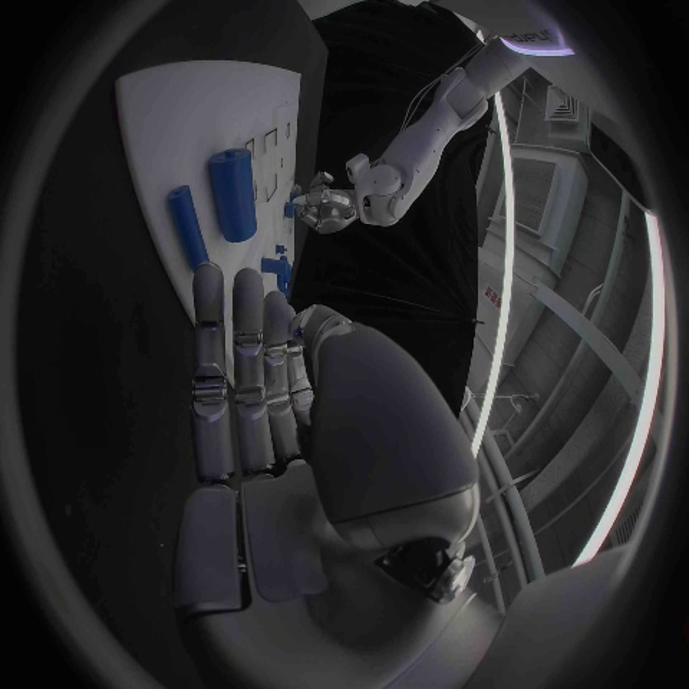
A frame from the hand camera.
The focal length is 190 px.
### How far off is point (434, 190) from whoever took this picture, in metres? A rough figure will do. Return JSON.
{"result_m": 0.97}

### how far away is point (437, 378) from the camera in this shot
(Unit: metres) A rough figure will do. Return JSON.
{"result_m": 1.11}

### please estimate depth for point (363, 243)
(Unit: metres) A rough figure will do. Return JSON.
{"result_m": 0.95}

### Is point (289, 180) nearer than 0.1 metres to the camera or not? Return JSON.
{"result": false}

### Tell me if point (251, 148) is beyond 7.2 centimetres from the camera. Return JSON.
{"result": true}

